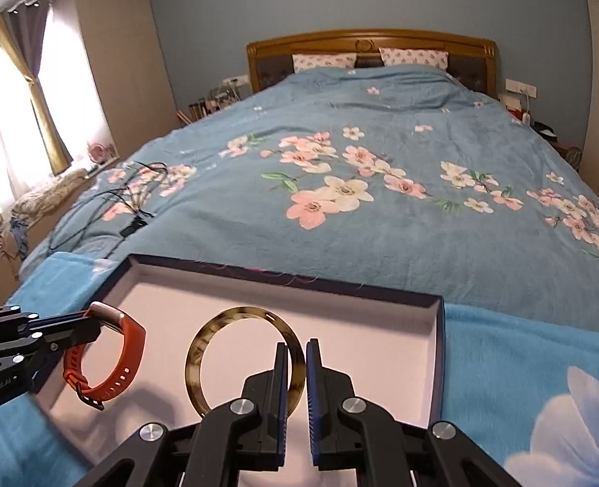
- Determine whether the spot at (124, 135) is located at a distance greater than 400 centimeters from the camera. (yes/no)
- No.
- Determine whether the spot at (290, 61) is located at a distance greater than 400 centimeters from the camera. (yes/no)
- No.
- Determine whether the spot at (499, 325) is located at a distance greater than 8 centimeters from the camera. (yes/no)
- Yes.
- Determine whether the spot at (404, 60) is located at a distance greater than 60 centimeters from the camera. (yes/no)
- Yes.
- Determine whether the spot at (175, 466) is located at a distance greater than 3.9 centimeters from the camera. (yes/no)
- Yes.
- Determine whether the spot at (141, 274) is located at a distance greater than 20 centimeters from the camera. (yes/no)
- Yes.
